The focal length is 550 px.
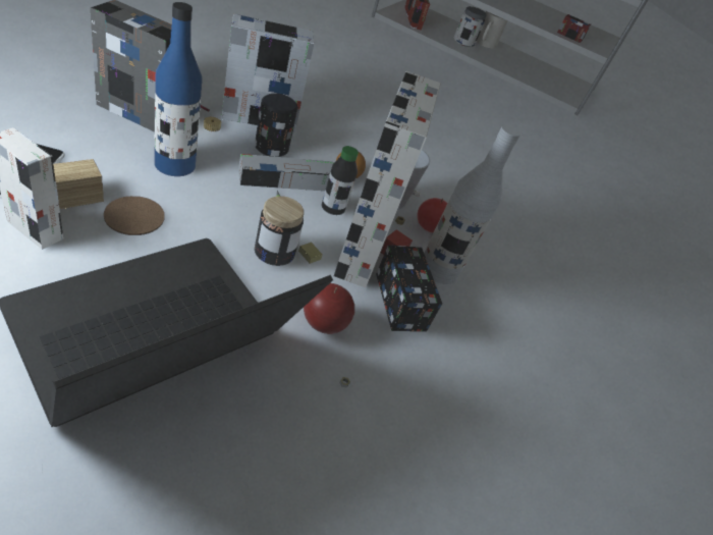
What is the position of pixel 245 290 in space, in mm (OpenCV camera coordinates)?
(-172, 36, 859)

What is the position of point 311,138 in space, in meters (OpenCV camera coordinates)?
(-0.102, -0.291, 1.237)

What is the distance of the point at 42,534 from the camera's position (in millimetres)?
571

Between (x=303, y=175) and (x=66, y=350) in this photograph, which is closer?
(x=66, y=350)

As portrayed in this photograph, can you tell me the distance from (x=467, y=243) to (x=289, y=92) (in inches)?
20.37

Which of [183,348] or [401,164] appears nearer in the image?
[183,348]

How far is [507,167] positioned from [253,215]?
688 mm

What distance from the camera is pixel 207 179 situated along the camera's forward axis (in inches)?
40.97

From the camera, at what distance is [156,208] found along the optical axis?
37.22 inches

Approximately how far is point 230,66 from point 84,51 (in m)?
0.40

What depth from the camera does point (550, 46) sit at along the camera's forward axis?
83.57 inches

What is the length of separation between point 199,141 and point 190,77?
230mm

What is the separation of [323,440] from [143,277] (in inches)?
14.22

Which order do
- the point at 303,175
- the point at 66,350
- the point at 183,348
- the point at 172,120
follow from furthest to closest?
1. the point at 303,175
2. the point at 172,120
3. the point at 66,350
4. the point at 183,348

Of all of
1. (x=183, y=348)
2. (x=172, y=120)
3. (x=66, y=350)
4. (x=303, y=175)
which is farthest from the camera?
(x=303, y=175)

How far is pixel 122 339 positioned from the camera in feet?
2.43

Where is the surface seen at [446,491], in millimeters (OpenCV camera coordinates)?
(117, 291, 728)

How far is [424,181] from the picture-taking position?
1.23 metres

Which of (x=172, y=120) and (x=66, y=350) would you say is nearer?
(x=66, y=350)

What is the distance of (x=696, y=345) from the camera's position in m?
1.07

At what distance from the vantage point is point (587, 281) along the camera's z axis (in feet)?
3.70

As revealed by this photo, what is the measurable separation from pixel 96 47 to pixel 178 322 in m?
0.60

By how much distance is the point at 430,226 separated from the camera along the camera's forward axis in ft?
3.52
